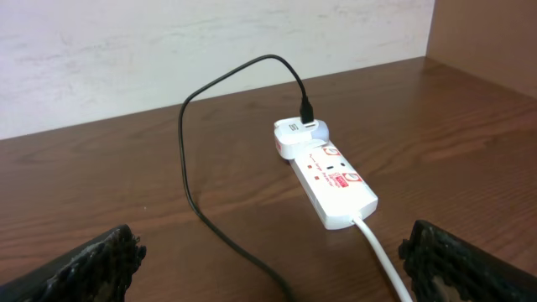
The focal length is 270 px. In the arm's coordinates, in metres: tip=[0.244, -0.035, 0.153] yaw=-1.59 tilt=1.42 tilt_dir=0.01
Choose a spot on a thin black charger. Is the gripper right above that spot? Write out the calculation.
Thin black charger: at (182, 151)
Going straight down, the gripper lands: below the picture
Gap right in the picture ≈ -0.152 m
Gap up in the picture ≈ 0.287 m
Picture right, in the arm's axes = (cos(yaw), sin(yaw)) = (cos(-1.59), sin(-1.59)) = (-0.019, -1.000)
Picture up, in the arm's axes = (-sin(yaw), cos(yaw)) = (1.000, -0.019)
Move = gap right × picture right + gap up × picture up = -0.152 × (-0.019, -1.000) + 0.287 × (1.000, -0.019) = (0.290, 0.147) m
Target = tip + move = (0.244, -0.035) + (0.290, 0.147) = (0.534, 0.112) m
Distance to move = √(0.290² + 0.147²) = 0.325 m
Lined up (within 0.02 m)? 0.325 ≥ 0.02, so no
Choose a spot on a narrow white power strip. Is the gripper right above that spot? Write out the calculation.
Narrow white power strip: at (336, 175)
Going straight down, the gripper lands: below the picture
Gap right in the picture ≈ 0.062 m
Gap up in the picture ≈ 0.183 m
Picture right, in the arm's axes = (cos(yaw), sin(yaw)) = (cos(-1.59), sin(-1.59)) = (-0.019, -1.000)
Picture up, in the arm's axes = (-sin(yaw), cos(yaw)) = (1.000, -0.019)
Move = gap right × picture right + gap up × picture up = 0.062 × (-0.019, -1.000) + 0.183 × (1.000, -0.019) = (0.182, -0.065) m
Target = tip + move = (0.244, -0.035) + (0.182, -0.065) = (0.426, -0.100) m
Distance to move = √(0.182² + (-0.065)²) = 0.193 m
Lined up (within 0.02 m)? 0.193 ≥ 0.02, so no
